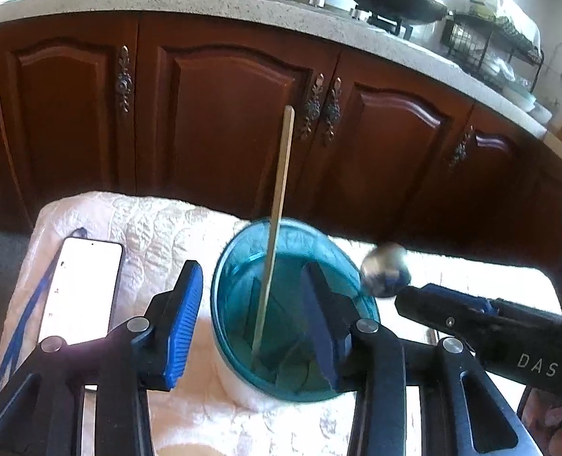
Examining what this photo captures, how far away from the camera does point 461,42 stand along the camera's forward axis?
0.879m

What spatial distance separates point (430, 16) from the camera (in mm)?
582

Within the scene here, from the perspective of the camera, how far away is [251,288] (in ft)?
0.662

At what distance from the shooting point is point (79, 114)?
504mm

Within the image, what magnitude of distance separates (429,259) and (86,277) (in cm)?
40.1

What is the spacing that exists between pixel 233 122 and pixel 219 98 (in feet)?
0.196

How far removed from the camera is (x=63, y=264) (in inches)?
9.53

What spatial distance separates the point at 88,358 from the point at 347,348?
7.4 cm

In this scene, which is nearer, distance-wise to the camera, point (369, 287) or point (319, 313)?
point (319, 313)

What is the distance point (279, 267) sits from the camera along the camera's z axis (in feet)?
0.721

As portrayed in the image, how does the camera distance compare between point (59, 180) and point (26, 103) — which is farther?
point (59, 180)

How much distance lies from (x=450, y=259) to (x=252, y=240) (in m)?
0.313

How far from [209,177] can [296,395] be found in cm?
59.0

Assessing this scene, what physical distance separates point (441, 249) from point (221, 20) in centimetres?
97.2

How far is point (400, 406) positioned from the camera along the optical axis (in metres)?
0.056

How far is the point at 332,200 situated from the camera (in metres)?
0.758

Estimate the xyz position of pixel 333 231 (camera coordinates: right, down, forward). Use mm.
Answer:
(147, 10, 833)

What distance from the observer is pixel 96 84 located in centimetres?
46.7

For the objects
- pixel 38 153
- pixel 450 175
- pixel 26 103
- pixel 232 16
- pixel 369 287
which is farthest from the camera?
pixel 450 175

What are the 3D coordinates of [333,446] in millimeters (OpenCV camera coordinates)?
(53, 201, 215)

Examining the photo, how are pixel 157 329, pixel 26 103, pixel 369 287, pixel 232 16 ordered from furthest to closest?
pixel 26 103 > pixel 232 16 > pixel 369 287 > pixel 157 329

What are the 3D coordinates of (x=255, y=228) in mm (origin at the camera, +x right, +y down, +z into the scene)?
(-16, 0, 190)

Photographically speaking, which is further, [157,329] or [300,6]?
[300,6]
